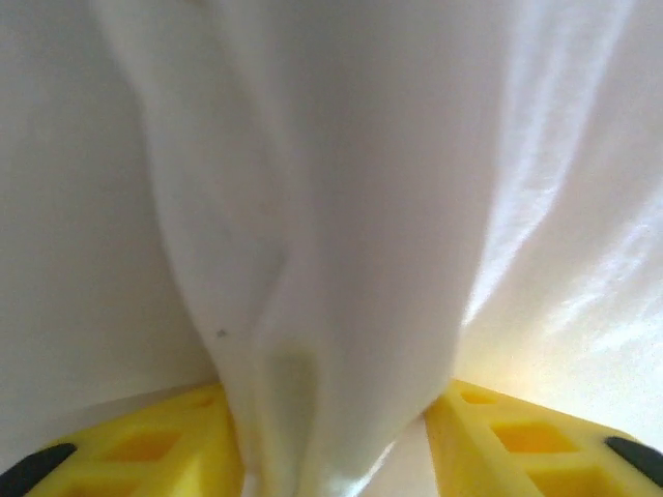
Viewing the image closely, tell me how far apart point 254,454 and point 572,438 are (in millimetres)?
55

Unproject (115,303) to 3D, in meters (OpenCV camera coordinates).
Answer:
(-0.039, 0.010, 0.073)

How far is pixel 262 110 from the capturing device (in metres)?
0.070

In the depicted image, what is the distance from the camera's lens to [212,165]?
71 millimetres

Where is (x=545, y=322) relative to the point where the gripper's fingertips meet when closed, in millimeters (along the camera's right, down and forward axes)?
(49, -17, 3)

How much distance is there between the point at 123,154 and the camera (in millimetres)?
64

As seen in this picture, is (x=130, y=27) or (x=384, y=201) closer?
(x=130, y=27)

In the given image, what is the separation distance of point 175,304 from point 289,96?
0.144 feet

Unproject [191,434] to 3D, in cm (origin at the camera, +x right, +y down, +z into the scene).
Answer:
(-2.3, 3.1, 6.7)

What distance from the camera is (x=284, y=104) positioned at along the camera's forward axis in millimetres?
70

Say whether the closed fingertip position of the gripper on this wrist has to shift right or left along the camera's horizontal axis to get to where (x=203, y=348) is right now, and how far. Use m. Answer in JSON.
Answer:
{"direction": "left", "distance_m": 0.028}

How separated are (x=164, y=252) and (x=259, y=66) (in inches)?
1.42

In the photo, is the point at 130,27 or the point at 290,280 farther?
the point at 290,280

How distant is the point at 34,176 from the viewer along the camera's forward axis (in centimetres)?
6.0

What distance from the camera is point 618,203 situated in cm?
8.5

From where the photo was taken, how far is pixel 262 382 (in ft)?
0.241

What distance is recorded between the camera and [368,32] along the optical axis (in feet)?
0.221

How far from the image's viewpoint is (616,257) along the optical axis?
9.0 cm

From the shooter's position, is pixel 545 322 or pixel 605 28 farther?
pixel 545 322

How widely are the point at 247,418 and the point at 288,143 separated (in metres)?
0.051

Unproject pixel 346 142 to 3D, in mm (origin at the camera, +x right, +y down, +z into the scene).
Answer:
(3, -19, 74)

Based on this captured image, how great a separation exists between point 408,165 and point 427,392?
0.046 meters

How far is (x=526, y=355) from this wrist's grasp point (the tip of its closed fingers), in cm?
4.7
